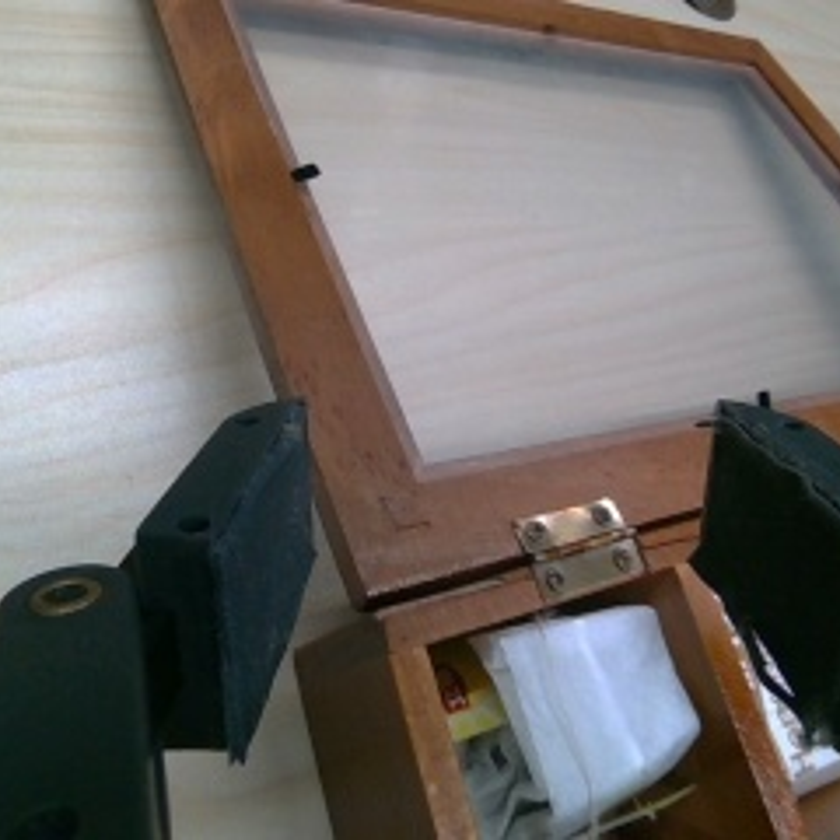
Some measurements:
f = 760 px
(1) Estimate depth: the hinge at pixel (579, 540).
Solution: 14.1 cm
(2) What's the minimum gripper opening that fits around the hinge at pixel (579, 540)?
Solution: 1.6 cm
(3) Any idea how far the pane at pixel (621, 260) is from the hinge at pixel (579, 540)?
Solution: 14.2 cm
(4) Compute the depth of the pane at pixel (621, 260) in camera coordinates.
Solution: 25.6 cm
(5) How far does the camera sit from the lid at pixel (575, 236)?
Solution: 25.0 cm
